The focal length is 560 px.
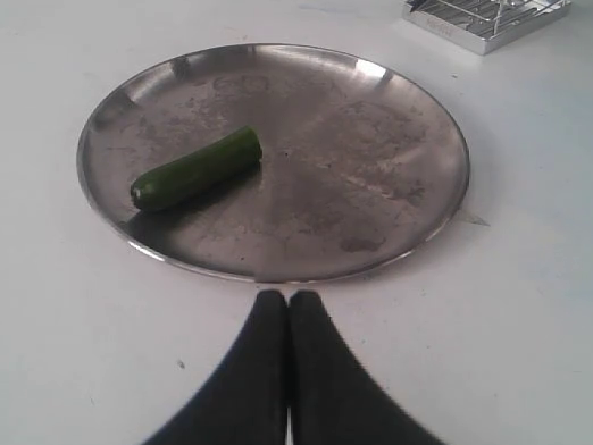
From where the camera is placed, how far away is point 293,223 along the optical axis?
33.6 centimetres

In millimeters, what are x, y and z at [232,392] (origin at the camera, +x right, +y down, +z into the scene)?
(-9, 24, 80)

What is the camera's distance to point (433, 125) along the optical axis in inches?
16.26

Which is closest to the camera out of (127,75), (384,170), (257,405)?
(257,405)

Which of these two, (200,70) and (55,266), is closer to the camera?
(55,266)

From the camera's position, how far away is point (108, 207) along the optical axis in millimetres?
334

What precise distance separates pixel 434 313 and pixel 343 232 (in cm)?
7.0

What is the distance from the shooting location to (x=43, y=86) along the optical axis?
43.6cm

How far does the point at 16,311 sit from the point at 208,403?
0.241 m

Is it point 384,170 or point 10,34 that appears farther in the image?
point 10,34

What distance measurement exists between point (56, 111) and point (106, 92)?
0.042 m

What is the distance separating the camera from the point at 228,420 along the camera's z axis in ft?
0.240

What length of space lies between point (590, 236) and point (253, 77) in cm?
26.7

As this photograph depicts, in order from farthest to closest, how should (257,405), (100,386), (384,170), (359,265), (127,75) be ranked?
(127,75) > (384,170) > (359,265) > (100,386) > (257,405)

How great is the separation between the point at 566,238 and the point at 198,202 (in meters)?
0.222

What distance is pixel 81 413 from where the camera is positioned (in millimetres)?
246

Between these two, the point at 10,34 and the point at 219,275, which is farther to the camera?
the point at 10,34

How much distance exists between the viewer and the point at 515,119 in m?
0.438

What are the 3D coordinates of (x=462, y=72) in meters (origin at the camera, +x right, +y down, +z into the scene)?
(0.147, -0.133, 0.492)

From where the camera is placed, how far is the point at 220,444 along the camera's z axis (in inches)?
2.66

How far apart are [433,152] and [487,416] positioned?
0.621 ft

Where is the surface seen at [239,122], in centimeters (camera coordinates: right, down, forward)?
(-4.3, -7.5, 40.9)

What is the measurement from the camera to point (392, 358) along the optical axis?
27.4 centimetres
